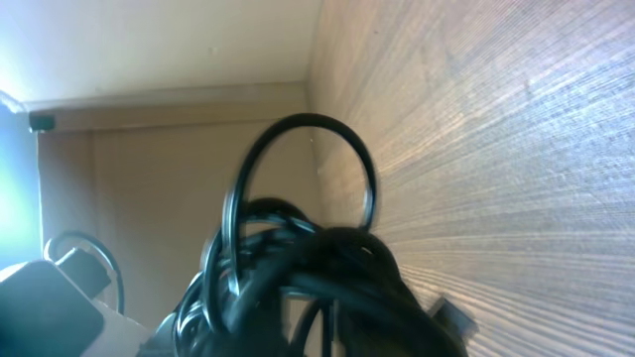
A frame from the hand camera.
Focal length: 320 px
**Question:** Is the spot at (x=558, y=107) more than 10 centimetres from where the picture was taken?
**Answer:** Yes

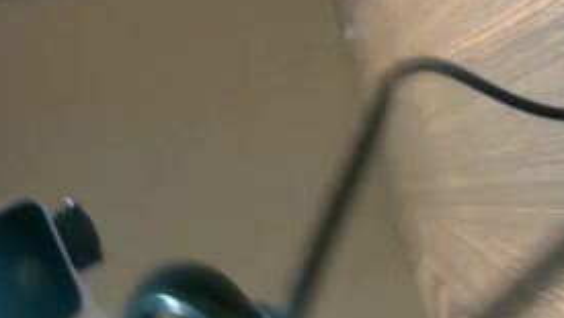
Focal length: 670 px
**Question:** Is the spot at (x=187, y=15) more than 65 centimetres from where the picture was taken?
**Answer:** Yes

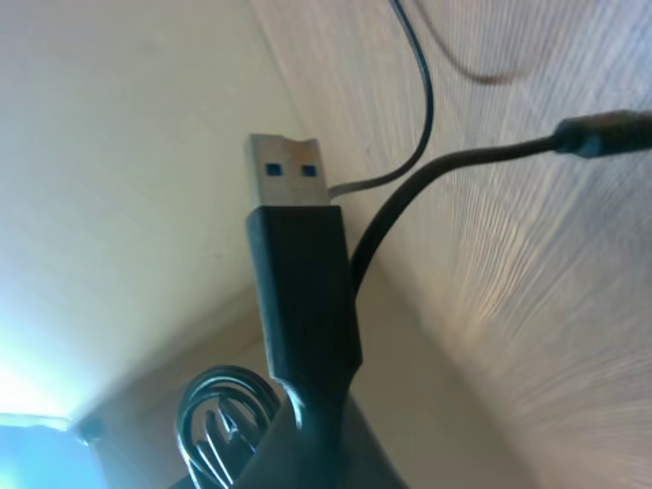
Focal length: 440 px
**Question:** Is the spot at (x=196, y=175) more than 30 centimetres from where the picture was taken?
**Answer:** Yes

